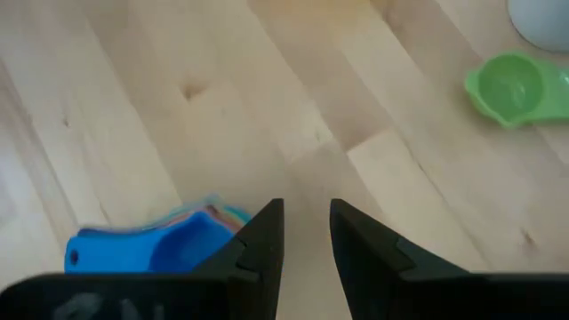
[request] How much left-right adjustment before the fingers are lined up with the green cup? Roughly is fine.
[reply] Right 170 mm
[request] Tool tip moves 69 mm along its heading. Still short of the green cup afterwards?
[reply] Yes
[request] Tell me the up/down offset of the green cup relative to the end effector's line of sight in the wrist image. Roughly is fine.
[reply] Up 31 mm
